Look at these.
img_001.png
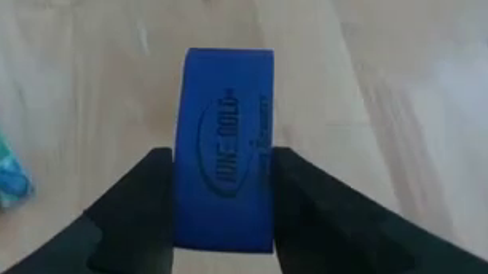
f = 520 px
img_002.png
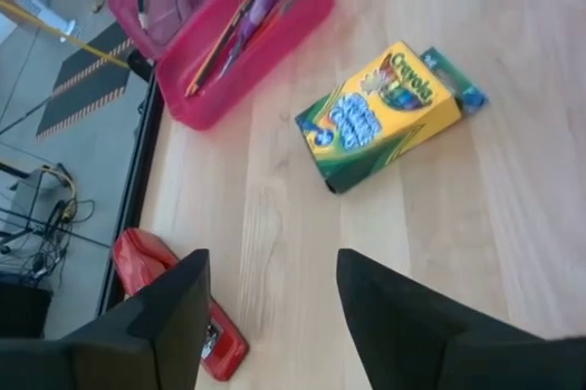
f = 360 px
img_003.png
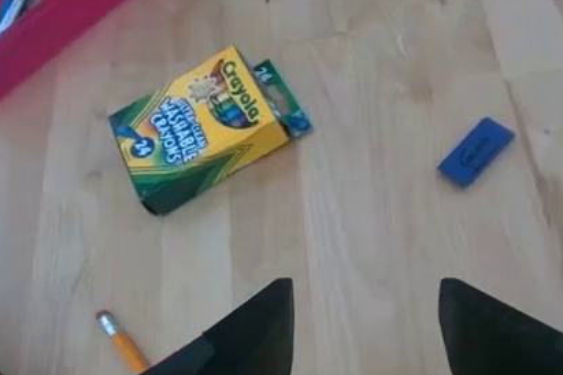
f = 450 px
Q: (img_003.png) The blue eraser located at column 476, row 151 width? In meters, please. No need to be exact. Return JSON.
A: {"result_m": 0.02}
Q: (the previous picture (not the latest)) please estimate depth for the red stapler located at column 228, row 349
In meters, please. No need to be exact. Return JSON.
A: {"result_m": 0.27}
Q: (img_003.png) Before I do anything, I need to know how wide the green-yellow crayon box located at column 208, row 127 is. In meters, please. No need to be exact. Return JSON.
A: {"result_m": 0.07}
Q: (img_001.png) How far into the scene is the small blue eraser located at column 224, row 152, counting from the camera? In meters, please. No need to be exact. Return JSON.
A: {"result_m": 0.11}
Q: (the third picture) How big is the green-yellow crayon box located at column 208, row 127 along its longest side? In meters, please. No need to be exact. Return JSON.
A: {"result_m": 0.11}
